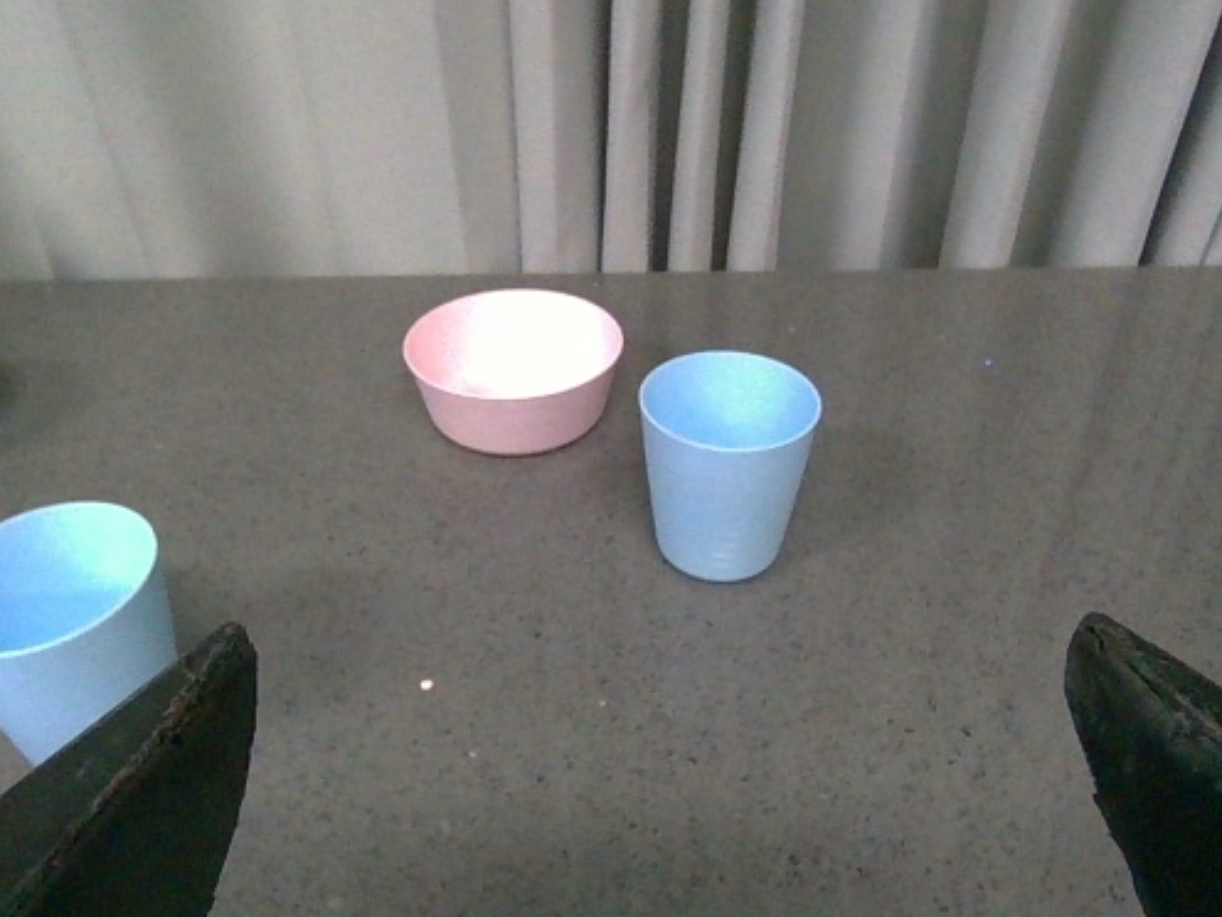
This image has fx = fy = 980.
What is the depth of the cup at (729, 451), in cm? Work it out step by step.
True size ≈ 10.4 cm
Opposite edges: (729, 351), (729, 580)
Apparent size = 580 − 351 = 229 px
Depth = focal length × true size / apparent size = 980 × 10.4 / 229 = 44.5 cm
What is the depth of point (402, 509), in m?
0.48
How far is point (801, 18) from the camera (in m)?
0.60
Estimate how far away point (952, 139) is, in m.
0.68
